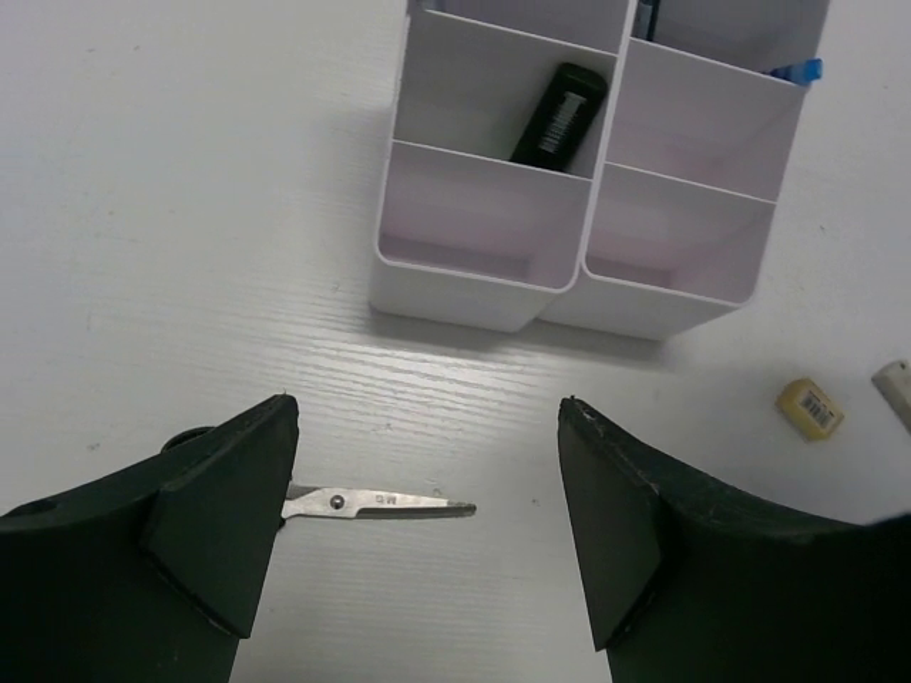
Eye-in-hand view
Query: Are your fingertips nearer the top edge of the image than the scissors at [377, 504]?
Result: Yes.
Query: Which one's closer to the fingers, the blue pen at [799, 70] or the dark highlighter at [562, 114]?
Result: Looks like the dark highlighter.
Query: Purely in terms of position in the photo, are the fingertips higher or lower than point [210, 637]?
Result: In the photo, the fingertips appear higher than point [210, 637].
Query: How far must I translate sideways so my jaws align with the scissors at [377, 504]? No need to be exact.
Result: 3 centimetres to the left to line up with the scissors at [377, 504].
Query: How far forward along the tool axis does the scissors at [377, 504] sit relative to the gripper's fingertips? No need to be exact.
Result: 4 centimetres forward.
